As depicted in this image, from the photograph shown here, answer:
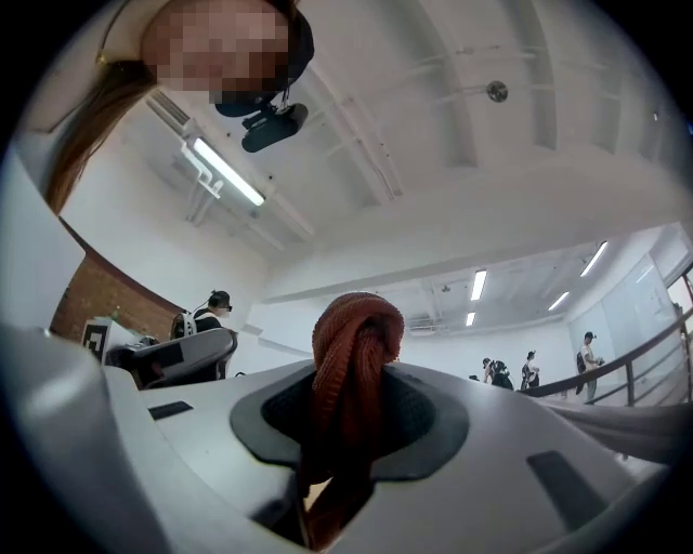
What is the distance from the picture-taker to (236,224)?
299.5 centimetres

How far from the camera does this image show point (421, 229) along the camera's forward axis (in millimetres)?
1766

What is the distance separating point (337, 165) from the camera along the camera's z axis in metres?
2.058

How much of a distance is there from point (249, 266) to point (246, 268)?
96 millimetres

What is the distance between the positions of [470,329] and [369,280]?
555.2cm

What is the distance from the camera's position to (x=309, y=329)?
445.3 centimetres

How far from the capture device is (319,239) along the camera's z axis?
9.391 feet

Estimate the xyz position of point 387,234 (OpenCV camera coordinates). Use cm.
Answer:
(47.3, -58.1, 203.3)

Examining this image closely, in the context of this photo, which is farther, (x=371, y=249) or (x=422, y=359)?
(x=422, y=359)

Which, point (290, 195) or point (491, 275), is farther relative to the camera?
point (491, 275)

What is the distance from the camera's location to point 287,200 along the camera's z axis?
8.703 feet

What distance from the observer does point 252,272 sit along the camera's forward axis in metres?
3.440

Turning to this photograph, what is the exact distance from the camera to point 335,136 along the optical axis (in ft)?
5.654

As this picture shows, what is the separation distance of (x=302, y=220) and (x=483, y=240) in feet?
9.064

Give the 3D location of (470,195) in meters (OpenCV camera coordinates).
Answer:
(1.441, -1.013, 1.587)

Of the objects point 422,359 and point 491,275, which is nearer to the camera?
point 491,275

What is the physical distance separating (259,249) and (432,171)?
149.37 inches

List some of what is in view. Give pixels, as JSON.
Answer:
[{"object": "cloth", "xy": [353, 335]}]
